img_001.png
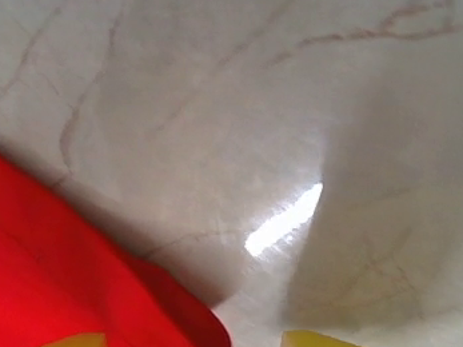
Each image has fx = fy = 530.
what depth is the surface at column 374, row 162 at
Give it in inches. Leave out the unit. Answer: 2.9
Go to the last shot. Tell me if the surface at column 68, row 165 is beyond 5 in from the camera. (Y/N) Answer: N
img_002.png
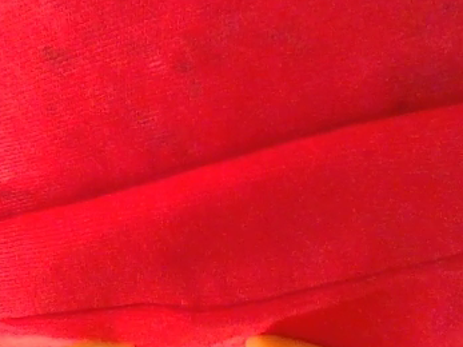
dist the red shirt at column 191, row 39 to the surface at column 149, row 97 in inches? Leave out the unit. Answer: 0.4
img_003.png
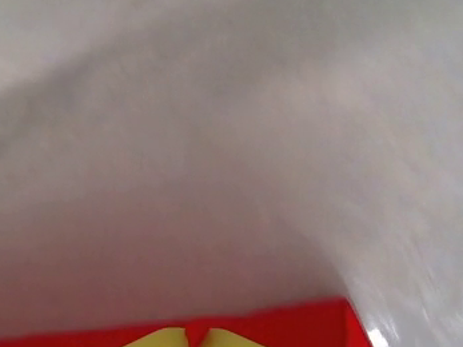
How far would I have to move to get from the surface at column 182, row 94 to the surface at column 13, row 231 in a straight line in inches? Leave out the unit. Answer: 2.7
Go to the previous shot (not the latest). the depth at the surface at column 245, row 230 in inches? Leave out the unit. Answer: 2.8
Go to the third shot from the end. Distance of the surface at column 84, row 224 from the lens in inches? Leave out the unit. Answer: 3.5
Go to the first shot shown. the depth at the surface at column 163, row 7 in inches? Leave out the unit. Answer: 2.5
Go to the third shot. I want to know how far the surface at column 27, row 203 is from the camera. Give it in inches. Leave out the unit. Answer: 6.1
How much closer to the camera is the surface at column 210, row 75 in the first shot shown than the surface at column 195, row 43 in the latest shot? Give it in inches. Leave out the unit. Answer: 2.8
